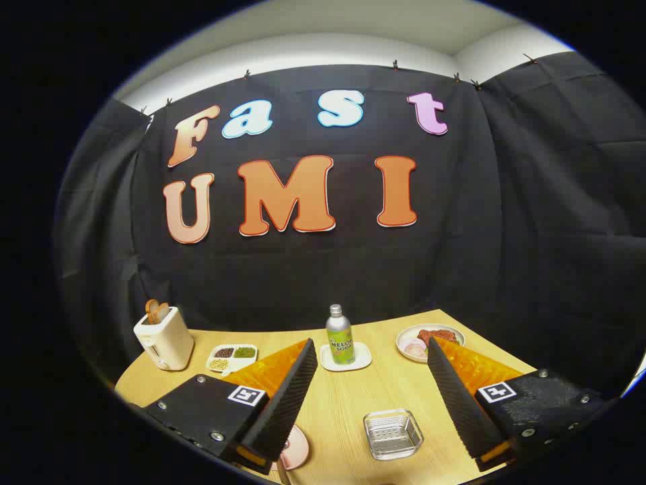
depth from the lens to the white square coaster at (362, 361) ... 48.9 cm
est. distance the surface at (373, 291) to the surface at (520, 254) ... 64.1 cm
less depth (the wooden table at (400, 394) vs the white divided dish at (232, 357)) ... the wooden table
